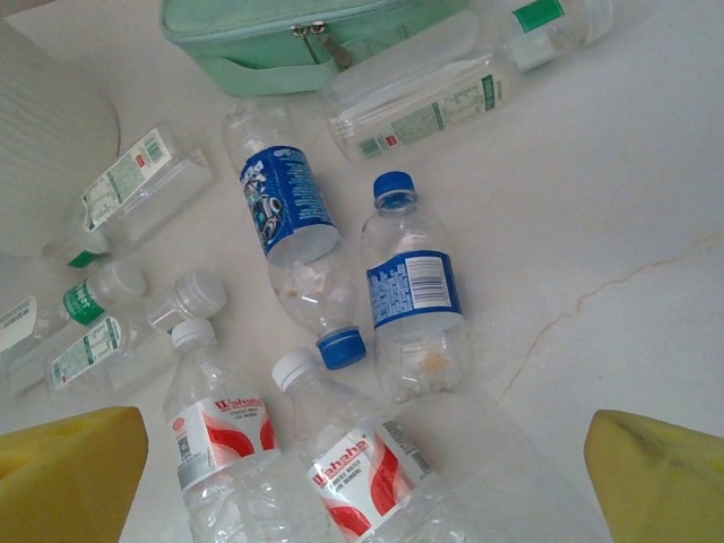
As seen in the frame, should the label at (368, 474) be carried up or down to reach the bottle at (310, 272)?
Up.
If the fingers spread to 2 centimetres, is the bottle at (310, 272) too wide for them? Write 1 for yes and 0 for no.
1
